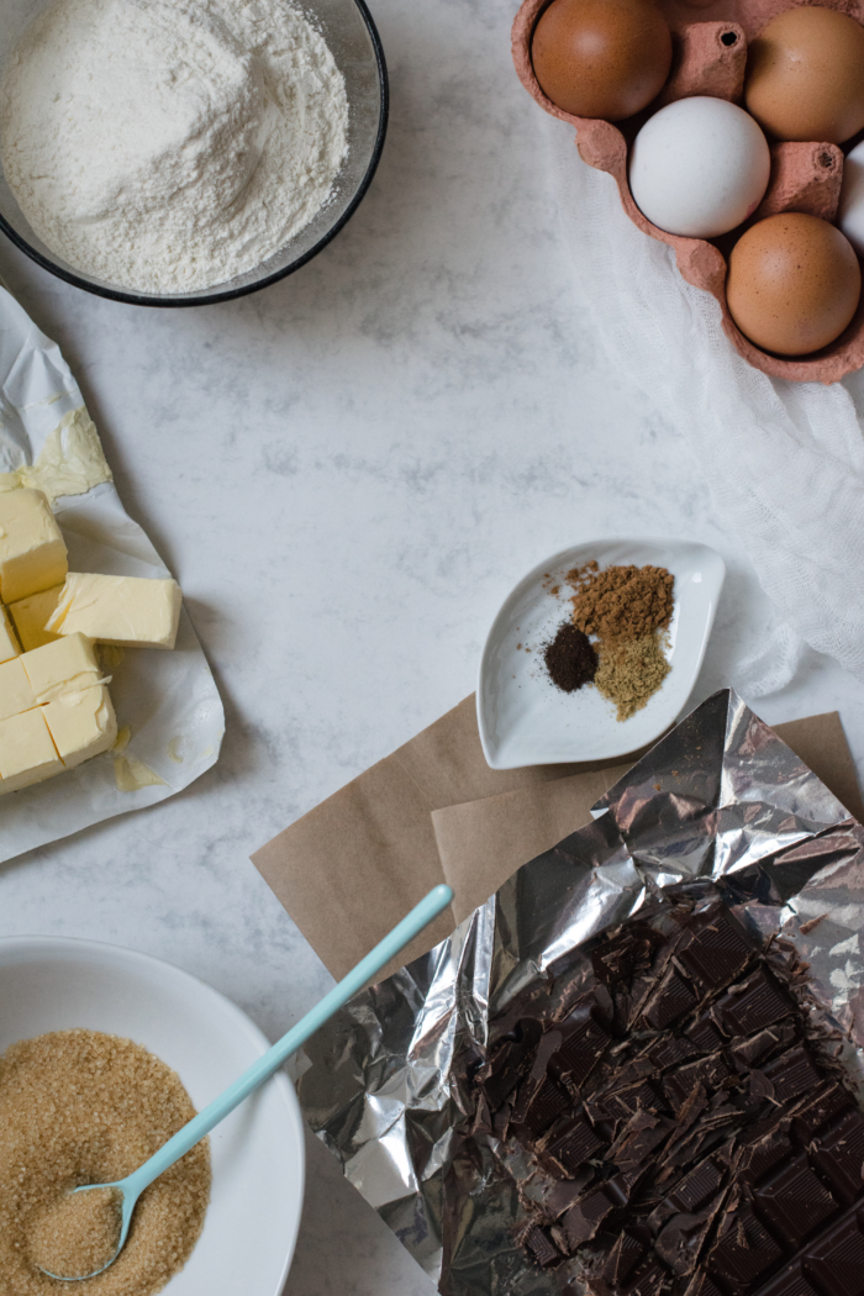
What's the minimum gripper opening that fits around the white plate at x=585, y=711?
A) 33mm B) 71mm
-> B) 71mm
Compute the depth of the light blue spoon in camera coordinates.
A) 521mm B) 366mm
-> B) 366mm
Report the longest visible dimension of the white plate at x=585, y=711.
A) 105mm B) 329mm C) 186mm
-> A) 105mm
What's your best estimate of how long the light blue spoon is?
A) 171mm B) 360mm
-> A) 171mm
